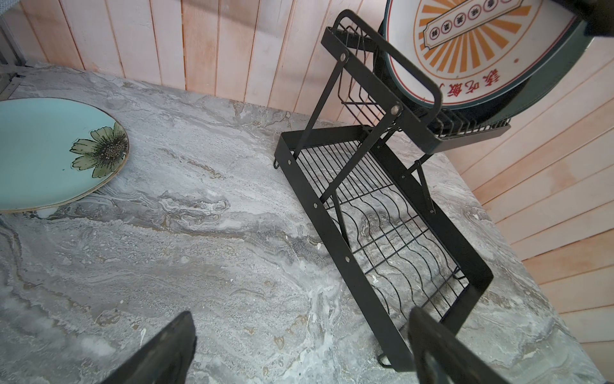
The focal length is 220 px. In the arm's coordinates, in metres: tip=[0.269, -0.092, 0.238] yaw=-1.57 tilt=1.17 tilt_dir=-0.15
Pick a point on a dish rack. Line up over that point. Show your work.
Dish rack: pixel (406, 260)
Going straight down, the gripper lands at: (238, 362)
Offset right in the image: about 0.315 m
Offset up in the image: about 0.163 m
Image right, in the arm's axes = (cos(yaw), sin(yaw)) = (cos(-1.57), sin(-1.57)) = (0.001, -1.000)
Image up, in the arm's axes = (-sin(yaw), cos(yaw)) = (1.000, 0.001)
Move = offset right * image right + offset up * image up = 0.315 * (0.001, -1.000) + 0.163 * (1.000, 0.001) = (0.163, -0.315) m
Goal = tip + move = (0.269, -0.092) + (0.163, -0.315) = (0.432, -0.407) m
Distance to move = sqrt(0.163^2 + (-0.315)^2) = 0.355 m
Lined up before moving (within 0.02 m)? 0.355 >= 0.02, so no
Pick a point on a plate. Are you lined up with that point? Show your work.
Plate: pixel (65, 146)
Going straight down, the gripper lands at: (238, 362)
Offset right in the image: about -0.298 m
Offset up in the image: about 0.245 m
Image right, in the arm's axes = (cos(yaw), sin(yaw)) = (cos(-1.57), sin(-1.57)) = (0.001, -1.000)
Image up, in the arm's axes = (-sin(yaw), cos(yaw)) = (1.000, 0.001)
Move = offset right * image right + offset up * image up = -0.298 * (0.001, -1.000) + 0.245 * (1.000, 0.001) = (0.245, 0.298) m
Goal = tip + move = (0.269, -0.092) + (0.245, 0.298) = (0.514, 0.206) m
Distance to move = sqrt(0.245^2 + 0.298^2) = 0.386 m
Lined up (within 0.02 m)? 0.386 >= 0.02, so no
